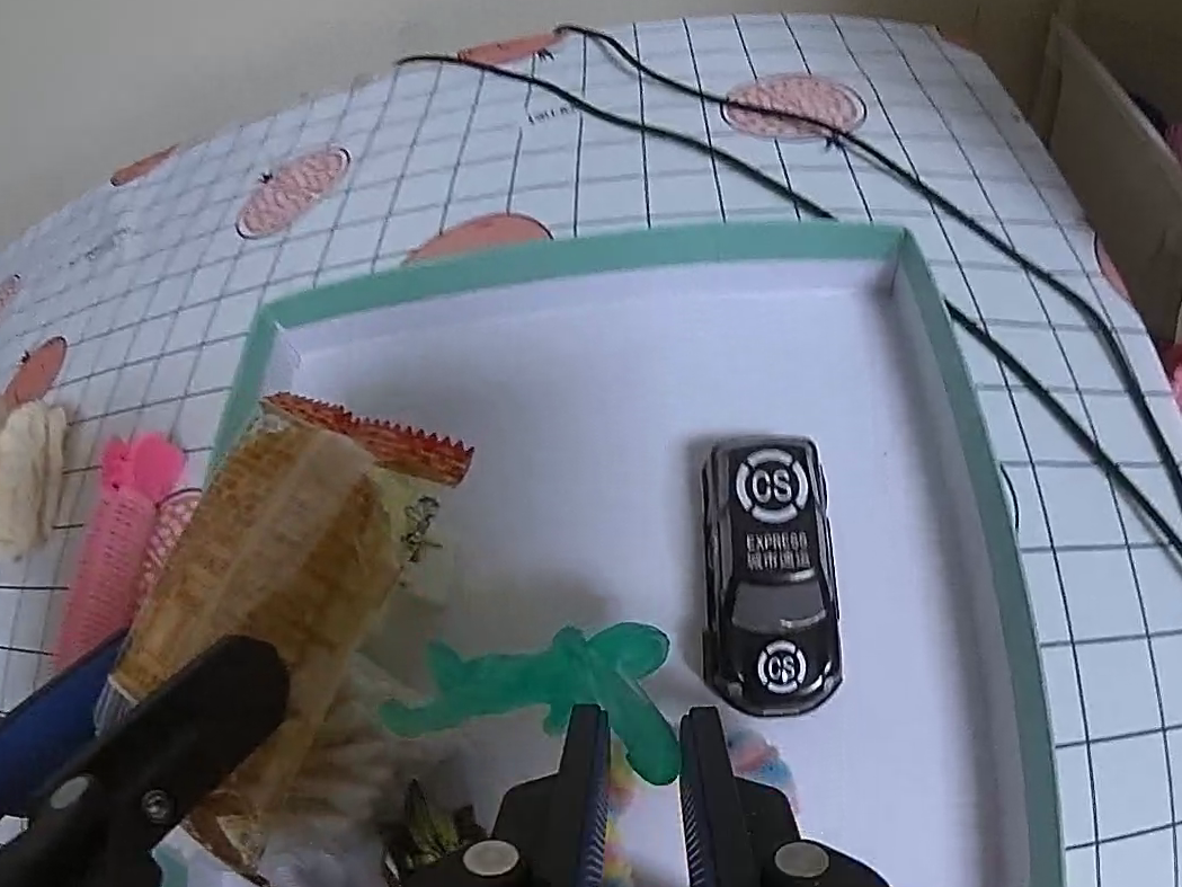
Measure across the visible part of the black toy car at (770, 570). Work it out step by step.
True size ≈ 6.8 cm
Opposite edges: (769, 437), (773, 714)
Size in the image = √((773 - 769)² + (714 - 437)²) = 277 px
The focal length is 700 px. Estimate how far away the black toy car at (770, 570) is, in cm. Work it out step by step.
Depth = focal length × true size / size in the image = 700 × 6.8 / 277 = 17.2 cm
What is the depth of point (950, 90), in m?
0.276
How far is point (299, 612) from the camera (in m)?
0.118
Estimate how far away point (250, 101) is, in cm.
37.3
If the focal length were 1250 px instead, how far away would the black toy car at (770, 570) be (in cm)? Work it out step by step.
Depth = focal length × true size / size in the image = 1250 × 6.8 / 277 = 30.7 cm
